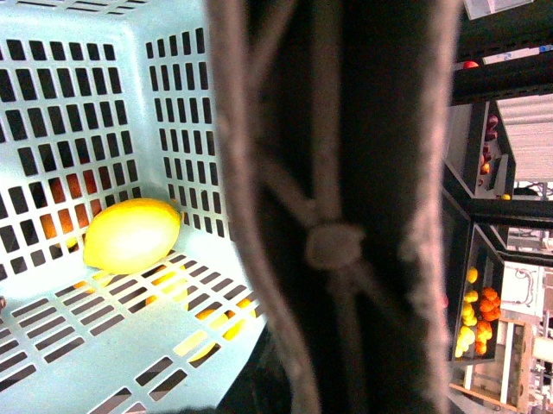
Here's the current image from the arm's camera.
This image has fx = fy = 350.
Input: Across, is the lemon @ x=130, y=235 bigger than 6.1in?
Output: Nope
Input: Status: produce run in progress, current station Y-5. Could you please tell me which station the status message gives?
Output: The current station is Y-5.
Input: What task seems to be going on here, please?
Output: It looks like a yellow fruit is being picked up from or placed into a white basket.
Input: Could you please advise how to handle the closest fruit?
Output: Grip it gently, without squeezing.
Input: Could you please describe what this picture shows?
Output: A dark, blurry gripper part hangs in front of a white slotted basket holding a yellow fruit, with dark crates of orange and yellow produce on the right.
